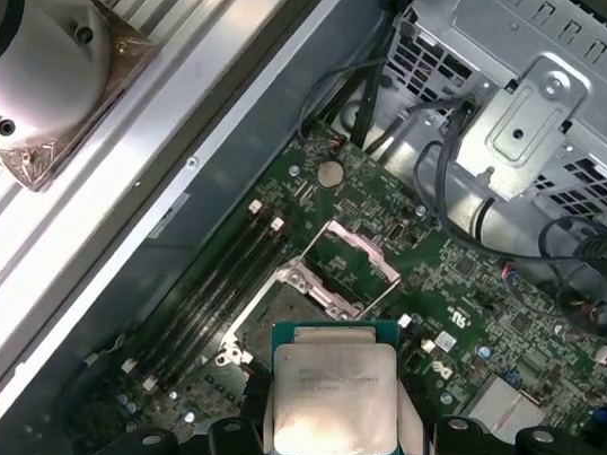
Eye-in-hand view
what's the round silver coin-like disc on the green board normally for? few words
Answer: Powering the clock and BIOS settings
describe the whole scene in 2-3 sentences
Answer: A gripper holds a processor with a metal lid over a green motherboard inside a grey metal computer case. The CPU socket is open, with its metal frame lifted, and long memory slots sit beside it. Black cables run along the upper right, and a silver aluminium structure crosses the upper left.
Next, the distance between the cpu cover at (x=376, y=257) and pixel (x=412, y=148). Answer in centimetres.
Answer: Around 9.5 centimetres.
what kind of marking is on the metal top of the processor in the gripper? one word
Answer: Text
